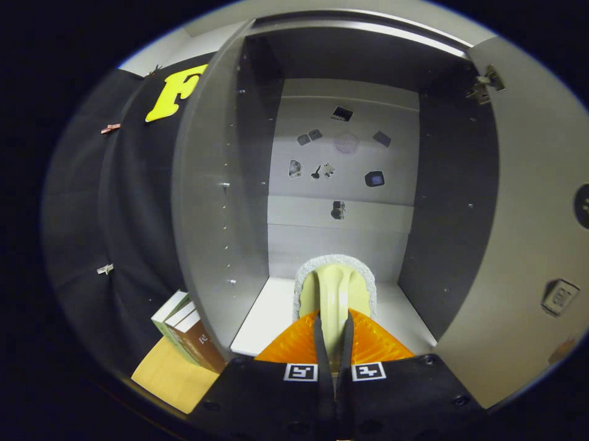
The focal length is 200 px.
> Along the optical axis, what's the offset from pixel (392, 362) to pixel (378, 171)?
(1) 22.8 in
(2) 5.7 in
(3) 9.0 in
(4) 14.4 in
4
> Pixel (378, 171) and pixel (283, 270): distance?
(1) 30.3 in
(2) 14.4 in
2
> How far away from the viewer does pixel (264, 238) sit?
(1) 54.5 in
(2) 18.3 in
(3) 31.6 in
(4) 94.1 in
2
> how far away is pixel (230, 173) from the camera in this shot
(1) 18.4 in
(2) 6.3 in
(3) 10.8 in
3
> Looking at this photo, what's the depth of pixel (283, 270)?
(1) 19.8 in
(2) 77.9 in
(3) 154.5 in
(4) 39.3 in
1
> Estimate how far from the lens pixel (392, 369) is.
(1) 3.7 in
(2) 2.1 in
2
